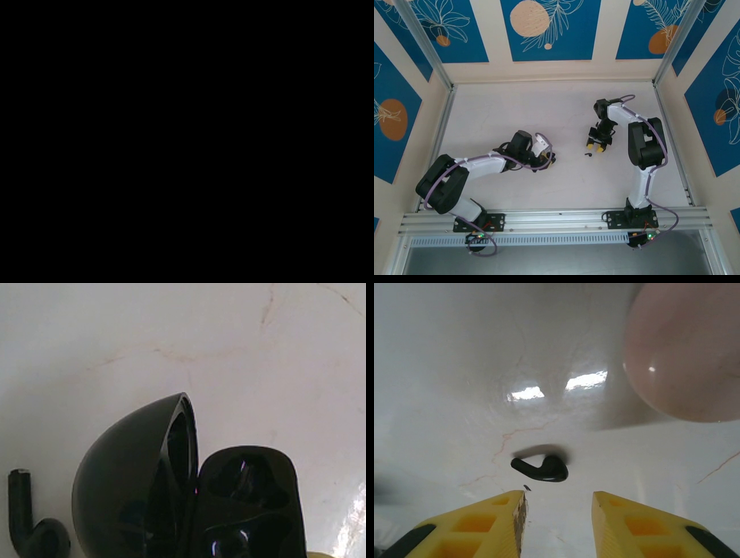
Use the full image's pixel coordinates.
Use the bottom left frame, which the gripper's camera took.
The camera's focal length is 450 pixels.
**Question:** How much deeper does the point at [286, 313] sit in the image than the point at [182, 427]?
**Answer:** 8.9 cm.

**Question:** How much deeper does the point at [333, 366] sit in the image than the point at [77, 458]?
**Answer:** 3.0 cm.

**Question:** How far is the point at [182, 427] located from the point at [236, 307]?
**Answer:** 9.9 cm.

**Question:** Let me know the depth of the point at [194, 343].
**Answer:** 16.9 cm.

